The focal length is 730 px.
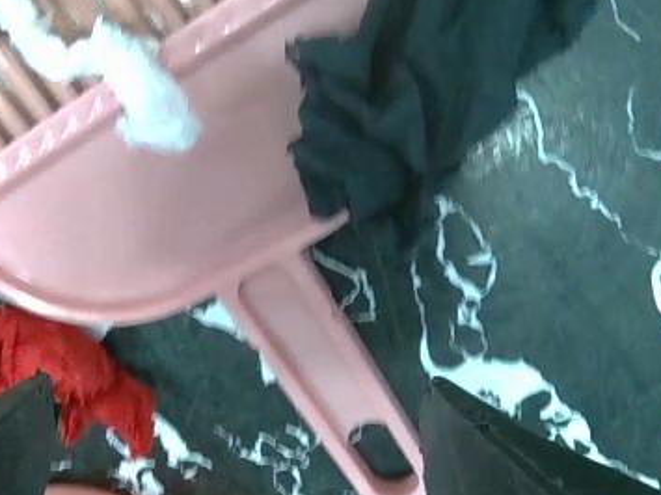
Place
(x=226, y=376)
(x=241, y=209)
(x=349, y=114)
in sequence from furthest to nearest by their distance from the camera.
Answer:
1. (x=226, y=376)
2. (x=241, y=209)
3. (x=349, y=114)

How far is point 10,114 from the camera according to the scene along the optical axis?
0.498ft

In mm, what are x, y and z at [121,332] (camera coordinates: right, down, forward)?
(-53, 22, 180)

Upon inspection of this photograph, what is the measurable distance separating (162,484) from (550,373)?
0.109 m

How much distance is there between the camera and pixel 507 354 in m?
0.185

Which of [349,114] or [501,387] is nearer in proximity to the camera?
[349,114]

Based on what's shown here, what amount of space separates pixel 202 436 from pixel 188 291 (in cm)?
4.8

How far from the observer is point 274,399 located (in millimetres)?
189

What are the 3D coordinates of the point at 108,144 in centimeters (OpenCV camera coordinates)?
(-4.8, -2.2, 15.6)

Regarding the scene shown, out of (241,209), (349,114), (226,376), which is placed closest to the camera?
(349,114)

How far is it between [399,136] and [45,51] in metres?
0.074

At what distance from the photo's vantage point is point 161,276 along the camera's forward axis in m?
0.170

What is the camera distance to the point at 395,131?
143 millimetres

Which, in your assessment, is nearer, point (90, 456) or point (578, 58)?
point (578, 58)

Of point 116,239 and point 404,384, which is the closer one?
point 116,239

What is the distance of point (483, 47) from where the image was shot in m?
0.146

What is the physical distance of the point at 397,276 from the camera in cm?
17.6

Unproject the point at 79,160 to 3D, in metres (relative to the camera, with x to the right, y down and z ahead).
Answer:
(-0.055, -0.019, 0.157)

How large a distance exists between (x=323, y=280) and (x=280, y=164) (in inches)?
1.24

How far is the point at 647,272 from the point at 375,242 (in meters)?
0.063

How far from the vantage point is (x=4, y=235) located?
0.542 ft

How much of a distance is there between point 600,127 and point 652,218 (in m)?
0.025

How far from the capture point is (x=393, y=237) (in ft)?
0.553
